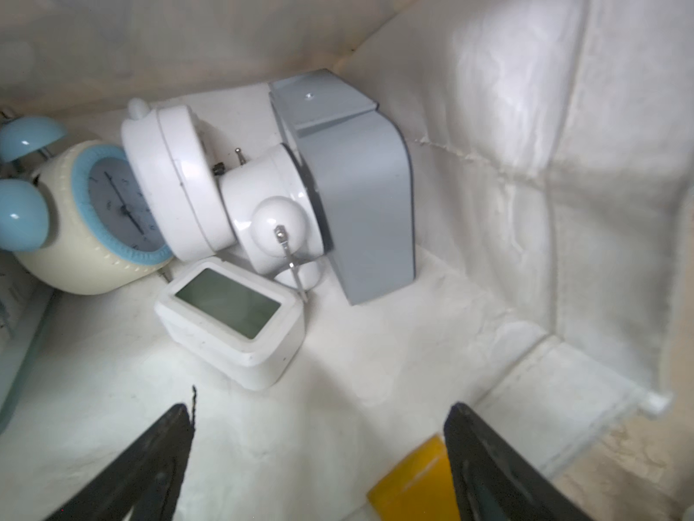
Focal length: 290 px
- which is deeper pixel (544, 143) or the grey stand seen at (354, 193)
[A] the grey stand seen at (354, 193)
[B] pixel (544, 143)
- A
- which is deeper the white round clock seen at (179, 180) or pixel (544, 225)
[A] the white round clock seen at (179, 180)
[B] pixel (544, 225)
- A
- which is deeper the small white digital clock seen at (230, 322) or pixel (534, 28)
[A] the small white digital clock seen at (230, 322)
[B] pixel (534, 28)
- A
- which is deeper pixel (331, 198) or pixel (242, 423)
[A] pixel (331, 198)
[B] pixel (242, 423)
- B
